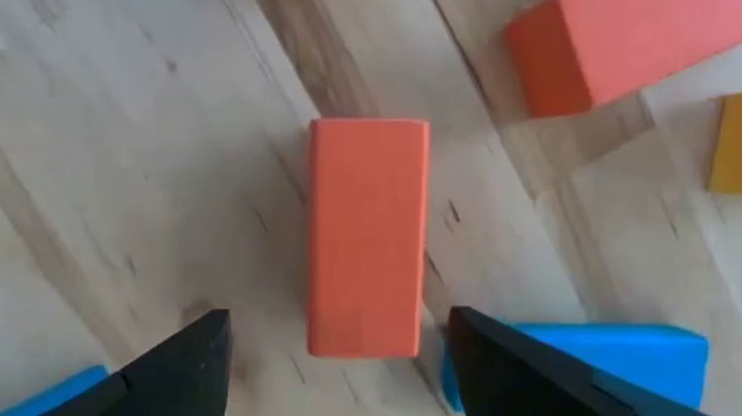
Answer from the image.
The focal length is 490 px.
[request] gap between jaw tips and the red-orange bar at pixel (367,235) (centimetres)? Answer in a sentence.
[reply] The separation between the fingertips and the red-orange bar at pixel (367,235) measures 2.6 cm.
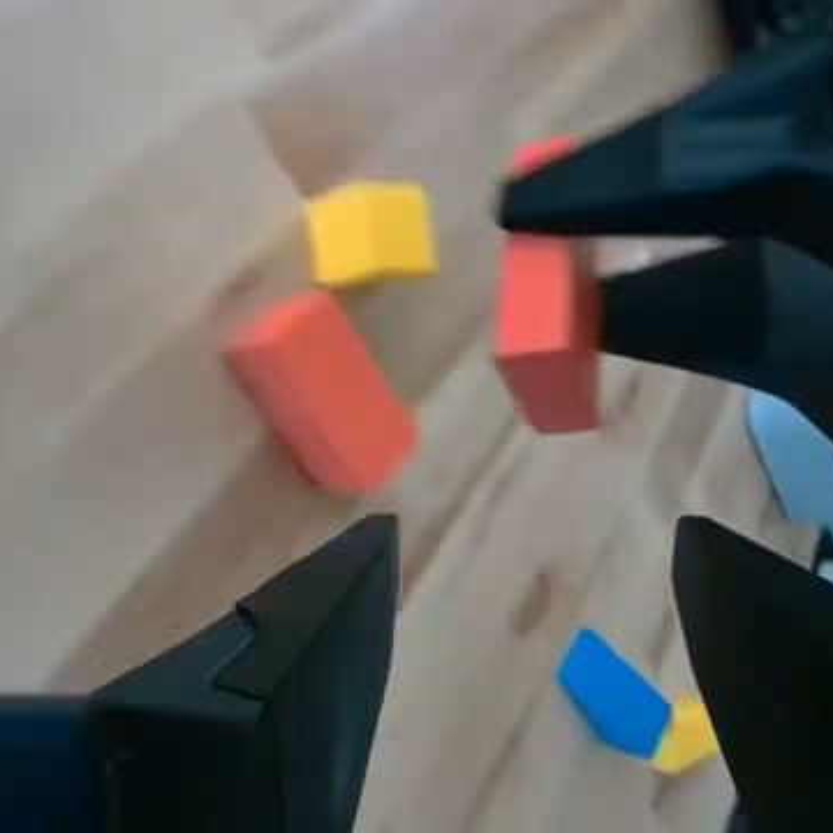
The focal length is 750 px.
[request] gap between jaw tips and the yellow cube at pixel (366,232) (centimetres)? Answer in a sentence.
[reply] The separation between the fingertips and the yellow cube at pixel (366,232) measures 16.8 cm.
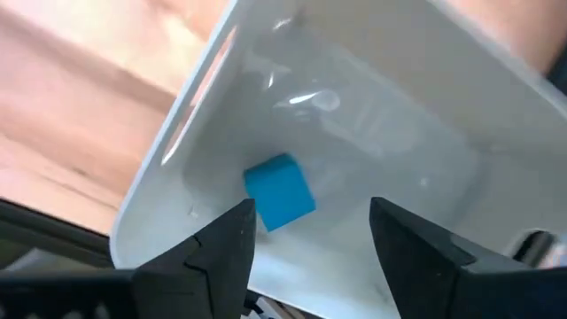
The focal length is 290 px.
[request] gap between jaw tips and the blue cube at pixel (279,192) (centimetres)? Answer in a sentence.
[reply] The separation between the fingertips and the blue cube at pixel (279,192) measures 4.2 cm.
